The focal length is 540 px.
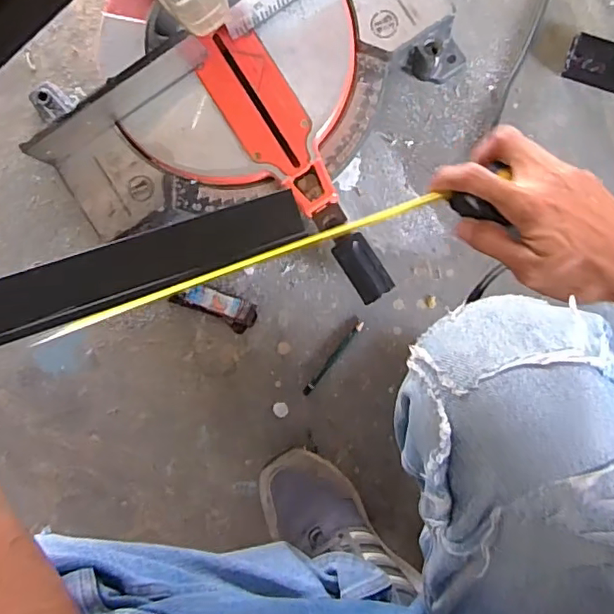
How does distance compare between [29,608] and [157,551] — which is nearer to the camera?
[29,608]

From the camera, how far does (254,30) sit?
55.3cm

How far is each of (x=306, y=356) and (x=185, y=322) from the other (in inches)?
5.95

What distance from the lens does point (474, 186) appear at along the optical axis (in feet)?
1.224

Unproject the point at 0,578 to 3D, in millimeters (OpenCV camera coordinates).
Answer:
(-182, 161, 332)

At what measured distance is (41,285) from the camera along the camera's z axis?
2.098 feet

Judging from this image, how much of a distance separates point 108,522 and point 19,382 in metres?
0.205

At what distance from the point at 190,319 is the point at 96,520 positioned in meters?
0.274

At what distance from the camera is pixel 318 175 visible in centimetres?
56.7

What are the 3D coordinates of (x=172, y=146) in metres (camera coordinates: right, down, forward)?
(-0.142, -0.170, 0.573)

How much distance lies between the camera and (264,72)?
55.7 centimetres

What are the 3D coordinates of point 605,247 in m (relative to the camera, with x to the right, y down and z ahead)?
(0.194, -0.039, 0.347)

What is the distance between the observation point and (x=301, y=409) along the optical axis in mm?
651

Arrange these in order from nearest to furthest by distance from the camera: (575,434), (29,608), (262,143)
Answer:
1. (575,434)
2. (29,608)
3. (262,143)

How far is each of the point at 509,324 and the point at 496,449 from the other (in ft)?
0.207

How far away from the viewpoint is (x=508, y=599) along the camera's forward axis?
29.8 cm

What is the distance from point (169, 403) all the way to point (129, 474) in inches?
3.99

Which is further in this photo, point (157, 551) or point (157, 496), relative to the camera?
point (157, 496)

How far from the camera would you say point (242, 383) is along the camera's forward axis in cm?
65.8

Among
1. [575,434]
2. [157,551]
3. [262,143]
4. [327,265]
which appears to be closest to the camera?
[575,434]

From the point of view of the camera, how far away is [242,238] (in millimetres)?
655

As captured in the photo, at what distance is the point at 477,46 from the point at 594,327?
449 mm

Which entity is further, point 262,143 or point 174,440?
point 174,440
